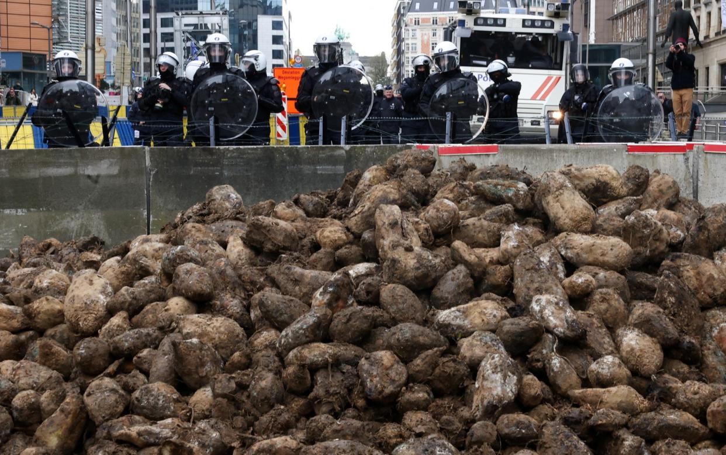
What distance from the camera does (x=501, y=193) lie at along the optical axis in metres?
7.54

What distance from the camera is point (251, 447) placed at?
204 inches

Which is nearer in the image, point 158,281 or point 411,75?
point 158,281

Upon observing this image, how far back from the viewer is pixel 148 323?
6551 millimetres

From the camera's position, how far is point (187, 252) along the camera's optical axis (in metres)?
7.08

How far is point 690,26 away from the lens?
16.2 metres

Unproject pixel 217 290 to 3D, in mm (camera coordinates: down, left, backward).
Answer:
(455, 1047, -6812)

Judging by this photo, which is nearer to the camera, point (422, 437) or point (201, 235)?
point (422, 437)

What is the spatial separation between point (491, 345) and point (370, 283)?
1.02 meters

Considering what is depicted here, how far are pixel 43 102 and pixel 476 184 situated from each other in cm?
676

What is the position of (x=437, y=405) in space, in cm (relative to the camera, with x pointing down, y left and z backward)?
(104, -43, -553)

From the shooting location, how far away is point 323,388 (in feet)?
18.4

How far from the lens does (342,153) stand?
407 inches

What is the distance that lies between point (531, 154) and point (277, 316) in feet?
15.1

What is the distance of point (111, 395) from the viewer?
569cm

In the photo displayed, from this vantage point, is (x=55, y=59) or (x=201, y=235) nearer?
(x=201, y=235)

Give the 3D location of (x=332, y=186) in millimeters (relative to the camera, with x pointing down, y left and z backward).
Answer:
(-441, 333, -10305)

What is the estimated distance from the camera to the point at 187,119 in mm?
11961

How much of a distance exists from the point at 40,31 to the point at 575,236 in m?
57.2

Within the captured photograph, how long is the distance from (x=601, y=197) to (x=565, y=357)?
220 centimetres

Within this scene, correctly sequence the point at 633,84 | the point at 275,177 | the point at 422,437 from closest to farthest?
the point at 422,437 → the point at 275,177 → the point at 633,84

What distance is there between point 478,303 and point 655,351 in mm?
1144

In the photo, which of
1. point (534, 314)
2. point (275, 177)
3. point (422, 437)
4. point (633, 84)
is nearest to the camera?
point (422, 437)
